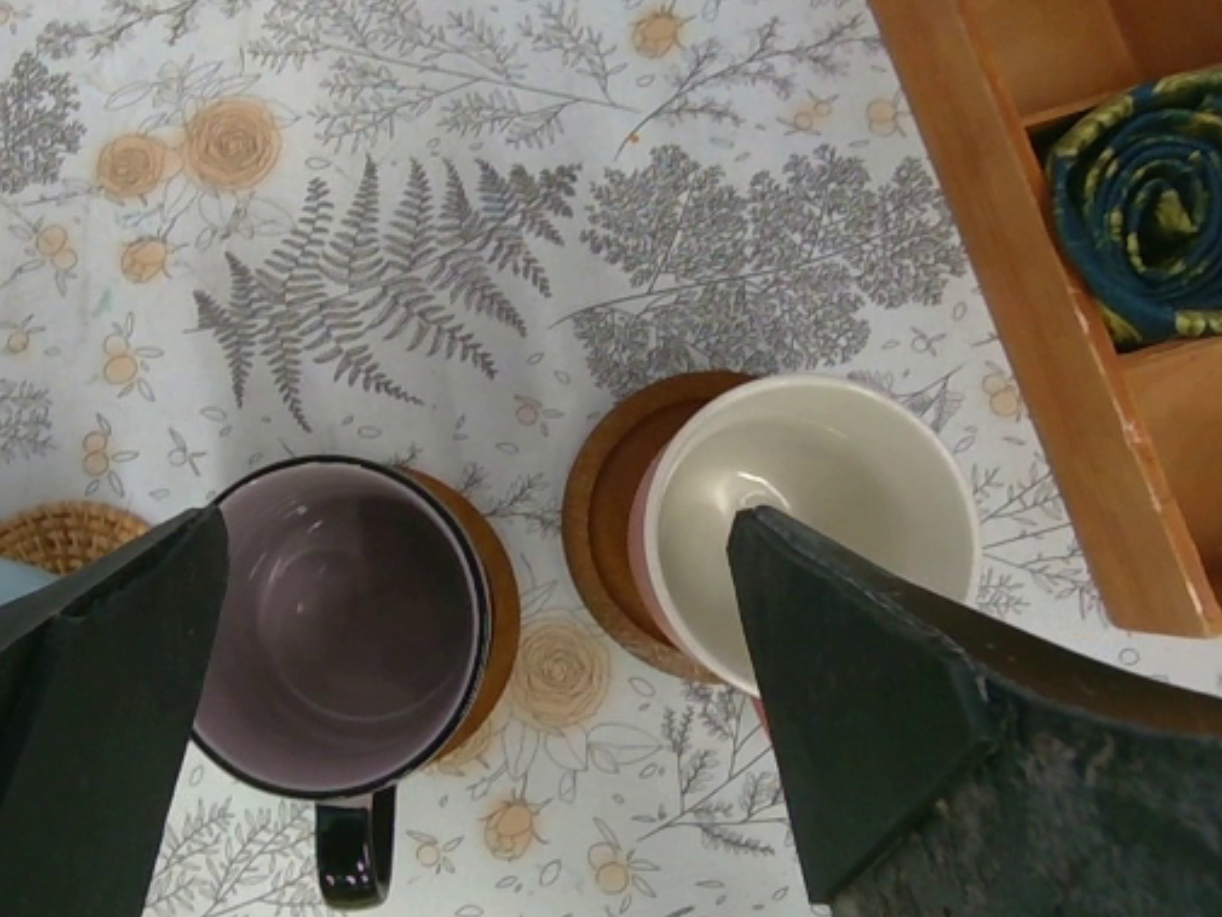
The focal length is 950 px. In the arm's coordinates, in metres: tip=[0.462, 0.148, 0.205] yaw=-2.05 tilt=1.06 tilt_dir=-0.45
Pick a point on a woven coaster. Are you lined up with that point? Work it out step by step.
Woven coaster: at (56, 535)
Going straight down, the gripper lands at: (511, 567)
Offset right in the image ≈ -0.167 m
Offset up in the image ≈ 0.010 m
Image right, in the arm's axes = (cos(yaw), sin(yaw)) = (cos(-2.05), sin(-2.05)) = (-0.461, -0.887)
Image up, in the arm's axes = (-sin(yaw), cos(yaw)) = (0.887, -0.461)
Move = offset right × image right + offset up × image up = -0.167 × (-0.461, -0.887) + 0.010 × (0.887, -0.461) = (0.086, 0.144) m
New position = tip + move = (0.462, 0.148) + (0.086, 0.144) = (0.548, 0.292) m
Length of the move = √(0.086² + 0.144²) = 0.168 m
Lined up (within 0.02 m)? 0.168 ≥ 0.02, so no
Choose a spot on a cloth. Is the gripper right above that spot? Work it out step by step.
Cloth: at (1148, 172)
Going straight down, the gripper lands at: (511, 567)
Offset right in the image ≈ 0.219 m
Offset up in the image ≈ 0.131 m
Image right, in the arm's axes = (cos(yaw), sin(yaw)) = (cos(-2.05), sin(-2.05)) = (-0.461, -0.887)
Image up, in the arm's axes = (-sin(yaw), cos(yaw)) = (0.887, -0.461)
Move = offset right × image right + offset up × image up = 0.219 × (-0.461, -0.887) + 0.131 × (0.887, -0.461) = (0.015, -0.255) m
New position = tip + move = (0.462, 0.148) + (0.015, -0.255) = (0.477, -0.107) m
Length of the move = √(0.015² + (-0.255)²) = 0.255 m
Lined up (within 0.02 m)? 0.255 ≥ 0.02, so no
